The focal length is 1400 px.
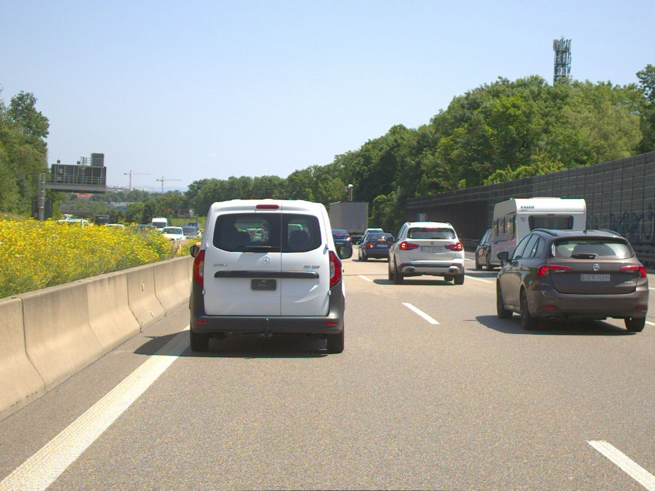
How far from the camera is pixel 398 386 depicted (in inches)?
523

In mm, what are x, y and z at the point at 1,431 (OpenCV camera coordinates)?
(-2347, 1330, 10118)

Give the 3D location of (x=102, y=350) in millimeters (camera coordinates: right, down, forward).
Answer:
(-2405, 1118, 14998)

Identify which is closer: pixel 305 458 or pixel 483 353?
pixel 305 458

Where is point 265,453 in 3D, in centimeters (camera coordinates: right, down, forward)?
(-41, 137, 930)

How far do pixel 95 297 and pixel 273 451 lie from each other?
6.42 metres

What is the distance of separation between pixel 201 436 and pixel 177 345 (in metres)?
7.25

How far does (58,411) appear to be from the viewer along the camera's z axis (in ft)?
37.1

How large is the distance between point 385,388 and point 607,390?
2087mm

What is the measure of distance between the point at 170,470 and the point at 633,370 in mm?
7702

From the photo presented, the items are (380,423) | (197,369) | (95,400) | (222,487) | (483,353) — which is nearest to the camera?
(222,487)

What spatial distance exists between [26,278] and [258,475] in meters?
4.82

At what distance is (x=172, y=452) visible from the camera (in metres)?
9.35

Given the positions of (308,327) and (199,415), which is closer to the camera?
(199,415)

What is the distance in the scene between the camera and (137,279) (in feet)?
62.7

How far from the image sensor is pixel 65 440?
979 centimetres

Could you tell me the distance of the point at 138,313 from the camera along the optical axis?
738 inches

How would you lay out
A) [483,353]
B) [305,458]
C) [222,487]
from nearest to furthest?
[222,487]
[305,458]
[483,353]

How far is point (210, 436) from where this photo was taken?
1008 centimetres

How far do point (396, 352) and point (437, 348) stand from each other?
80cm

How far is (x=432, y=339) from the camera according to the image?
1879cm

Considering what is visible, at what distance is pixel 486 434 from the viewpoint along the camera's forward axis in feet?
34.1

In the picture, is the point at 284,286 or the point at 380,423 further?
the point at 284,286
